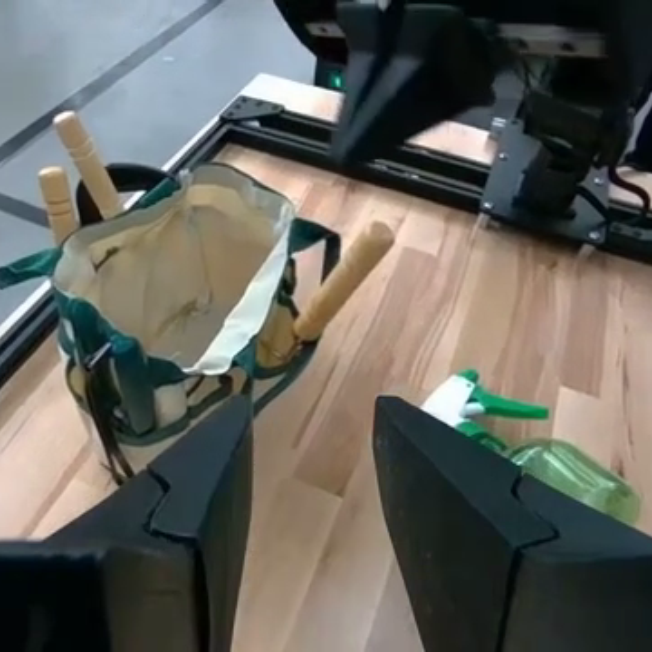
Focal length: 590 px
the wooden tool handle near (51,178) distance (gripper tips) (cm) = 31
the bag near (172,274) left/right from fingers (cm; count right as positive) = -8
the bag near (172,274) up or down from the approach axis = down
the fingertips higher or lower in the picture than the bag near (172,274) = lower
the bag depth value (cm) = 48
